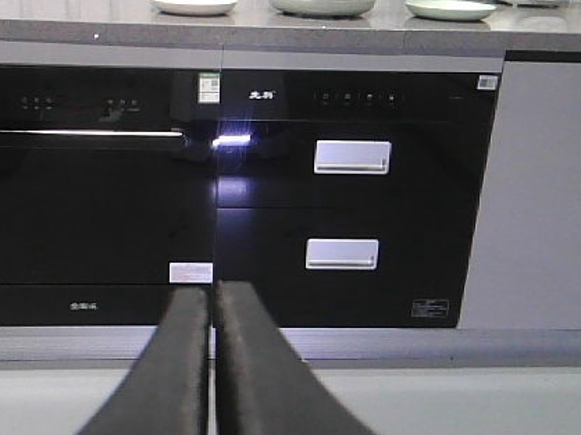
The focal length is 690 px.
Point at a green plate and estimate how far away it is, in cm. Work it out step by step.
Position in the image: (449, 9)
Endpoints: (406, 7), (490, 13)
Size in pixels = sqrt((490 - 406)^2 + (13 - 7)^2) = 84 px
Real size: about 17.6 cm
Depth = focal length * real size / size in pixels = 690 * 17.6 / 84 = 144.6 cm
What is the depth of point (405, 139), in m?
1.479
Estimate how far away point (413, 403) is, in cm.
154.0
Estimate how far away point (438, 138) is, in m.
1.482
